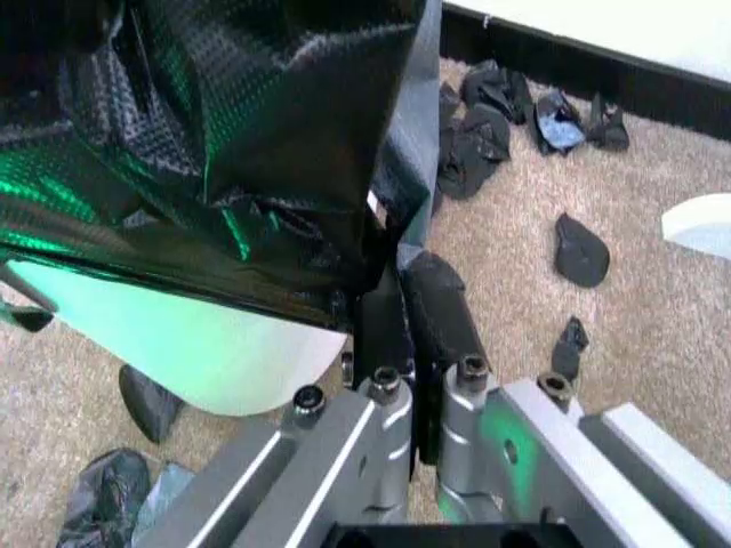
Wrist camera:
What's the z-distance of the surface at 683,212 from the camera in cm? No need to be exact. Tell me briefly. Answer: Depth: 39cm.
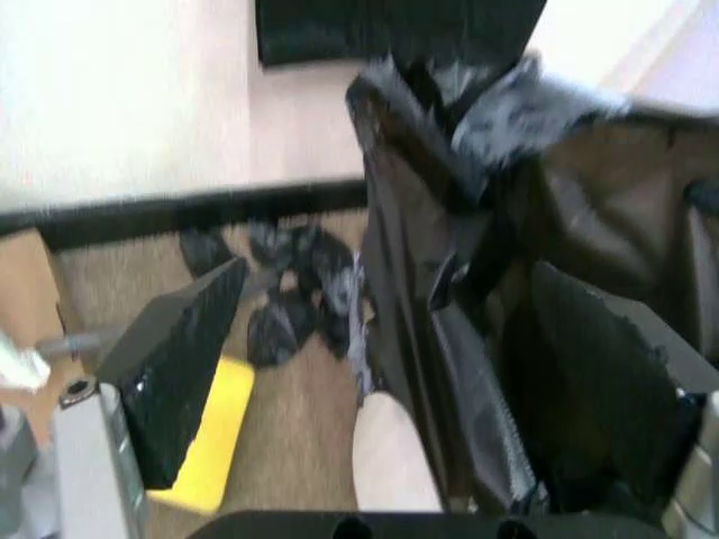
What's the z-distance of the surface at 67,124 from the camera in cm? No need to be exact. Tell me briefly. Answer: Depth: 33cm.
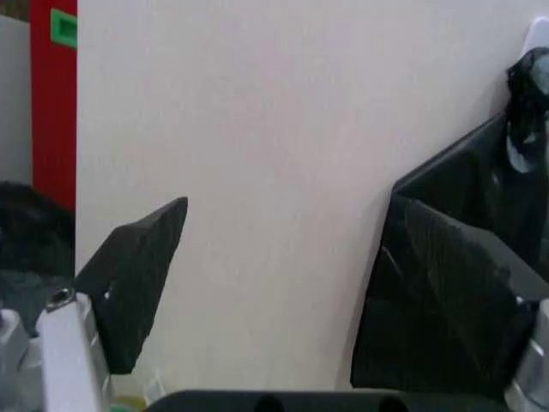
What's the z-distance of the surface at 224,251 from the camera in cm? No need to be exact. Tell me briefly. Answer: Depth: 44cm.
